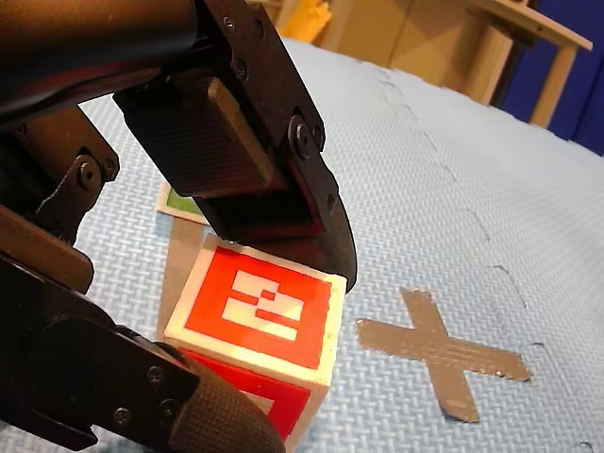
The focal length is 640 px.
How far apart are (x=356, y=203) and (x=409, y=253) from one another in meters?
0.040

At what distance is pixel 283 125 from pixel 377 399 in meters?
0.092

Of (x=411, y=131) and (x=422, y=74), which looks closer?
(x=411, y=131)

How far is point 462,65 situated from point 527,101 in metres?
0.333

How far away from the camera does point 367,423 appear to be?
17.0 centimetres

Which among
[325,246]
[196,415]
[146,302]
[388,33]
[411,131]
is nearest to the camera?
[196,415]

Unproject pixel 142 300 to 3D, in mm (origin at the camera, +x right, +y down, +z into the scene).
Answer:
(-37, 14, 187)

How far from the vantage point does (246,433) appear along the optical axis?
0.323 ft

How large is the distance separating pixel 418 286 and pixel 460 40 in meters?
2.229

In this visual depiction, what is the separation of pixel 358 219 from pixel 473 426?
4.72 inches

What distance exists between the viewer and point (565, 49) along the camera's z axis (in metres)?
1.539

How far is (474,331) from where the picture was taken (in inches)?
8.89

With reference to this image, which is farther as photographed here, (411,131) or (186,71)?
(411,131)

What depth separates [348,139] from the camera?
36.2 centimetres

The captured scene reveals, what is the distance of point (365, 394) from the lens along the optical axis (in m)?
0.179

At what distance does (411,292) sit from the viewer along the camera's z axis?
236mm

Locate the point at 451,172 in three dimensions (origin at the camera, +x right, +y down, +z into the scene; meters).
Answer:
(0.111, -0.050, 0.372)

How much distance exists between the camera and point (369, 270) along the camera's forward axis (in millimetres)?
241

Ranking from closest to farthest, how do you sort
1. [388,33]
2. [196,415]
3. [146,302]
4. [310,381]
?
1. [196,415]
2. [310,381]
3. [146,302]
4. [388,33]

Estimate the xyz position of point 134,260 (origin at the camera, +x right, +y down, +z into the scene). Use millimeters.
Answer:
(-43, 2, 202)

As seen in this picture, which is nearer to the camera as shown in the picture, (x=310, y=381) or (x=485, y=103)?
(x=310, y=381)

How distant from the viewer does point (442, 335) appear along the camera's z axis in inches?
8.56

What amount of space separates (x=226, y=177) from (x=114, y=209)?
108 mm
